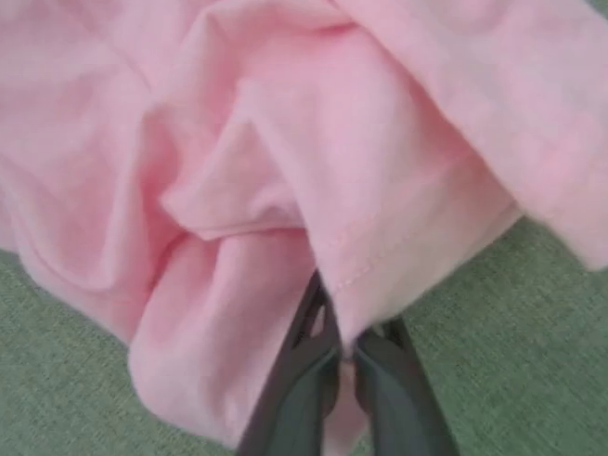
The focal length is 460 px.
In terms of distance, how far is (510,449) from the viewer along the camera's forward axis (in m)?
0.117

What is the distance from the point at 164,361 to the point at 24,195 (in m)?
0.057

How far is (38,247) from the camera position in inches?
4.65

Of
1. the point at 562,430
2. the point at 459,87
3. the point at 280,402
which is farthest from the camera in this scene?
the point at 562,430

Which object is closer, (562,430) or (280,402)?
(280,402)

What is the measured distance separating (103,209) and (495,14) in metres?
0.109

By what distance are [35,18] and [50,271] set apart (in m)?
0.072

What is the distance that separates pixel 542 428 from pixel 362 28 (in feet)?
0.368

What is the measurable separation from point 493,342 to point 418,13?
8.6 centimetres

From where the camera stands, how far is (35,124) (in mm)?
128

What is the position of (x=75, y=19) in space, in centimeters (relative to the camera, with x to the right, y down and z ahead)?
(-6.4, -5.8, 13.2)

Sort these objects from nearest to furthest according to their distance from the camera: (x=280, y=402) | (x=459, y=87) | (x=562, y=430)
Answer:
(x=280, y=402) → (x=459, y=87) → (x=562, y=430)

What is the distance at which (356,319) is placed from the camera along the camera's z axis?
3.25 inches

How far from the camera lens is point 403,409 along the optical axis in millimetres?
65

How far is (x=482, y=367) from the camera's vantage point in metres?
0.120

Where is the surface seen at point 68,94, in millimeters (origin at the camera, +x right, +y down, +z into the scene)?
(-64, -36, 129)

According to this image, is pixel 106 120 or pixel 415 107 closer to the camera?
pixel 415 107

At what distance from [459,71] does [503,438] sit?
95 mm

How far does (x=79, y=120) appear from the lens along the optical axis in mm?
127

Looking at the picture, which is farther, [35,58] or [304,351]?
[35,58]

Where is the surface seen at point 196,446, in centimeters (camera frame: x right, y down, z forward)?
(-3.0, 6.1, 13.2)

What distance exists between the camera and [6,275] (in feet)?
0.479

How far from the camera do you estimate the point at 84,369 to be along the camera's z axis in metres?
0.140
